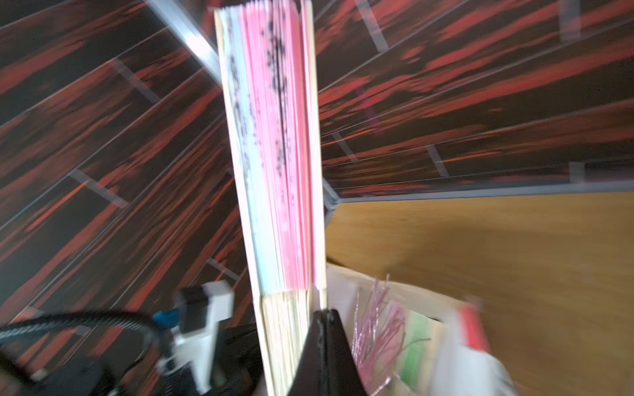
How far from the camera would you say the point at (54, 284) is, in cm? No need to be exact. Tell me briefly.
Looking through the camera, the point at (54, 284) is about 44 centimeters away.
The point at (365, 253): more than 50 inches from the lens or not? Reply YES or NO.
NO
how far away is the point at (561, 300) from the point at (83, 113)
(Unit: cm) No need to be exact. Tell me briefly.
The point at (83, 113) and the point at (561, 300) are 93 centimeters apart.
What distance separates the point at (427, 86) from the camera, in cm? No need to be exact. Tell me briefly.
The point at (427, 86) has a depth from the camera of 42 centimeters.
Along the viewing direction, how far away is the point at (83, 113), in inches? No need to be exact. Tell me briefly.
From the lens, the point at (83, 113) is about 19 inches away.
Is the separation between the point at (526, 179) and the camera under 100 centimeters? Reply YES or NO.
YES
